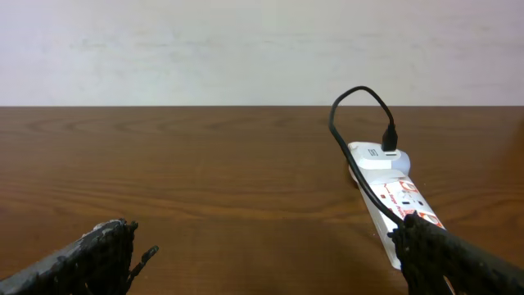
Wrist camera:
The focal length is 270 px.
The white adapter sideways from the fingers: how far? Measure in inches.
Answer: Right: 6.1 inches
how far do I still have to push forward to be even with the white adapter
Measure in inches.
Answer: 8.6 inches
